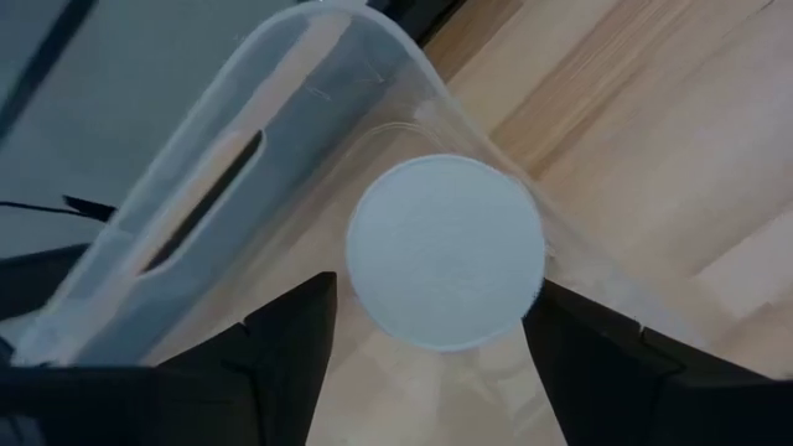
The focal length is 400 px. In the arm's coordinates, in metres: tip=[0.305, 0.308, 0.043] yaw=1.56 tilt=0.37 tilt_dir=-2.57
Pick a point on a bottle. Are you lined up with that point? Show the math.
Bottle: at (442, 252)
Going straight down, the gripper lands at: (436, 296)
Gap right in the picture ≈ 0.006 m
Gap up in the picture ≈ 0.016 m
Picture right, in the arm's axes = (cos(yaw), sin(yaw)) = (cos(1.56), sin(1.56)) = (0.011, 1.000)
Picture up, in the arm's axes = (-sin(yaw), cos(yaw)) = (-1.000, 0.011)
Move = gap right × picture right + gap up × picture up = 0.006 × (0.011, 1.000) + 0.016 × (-1.000, 0.011) = (-0.016, 0.006) m
Goal = tip + move = (0.305, 0.308) + (-0.016, 0.006) = (0.289, 0.314) m
Length of the move = √((-0.016)² + 0.006²) = 0.017 m
Lined up (within 0.02 m)? 0.017 < 0.02, so yes
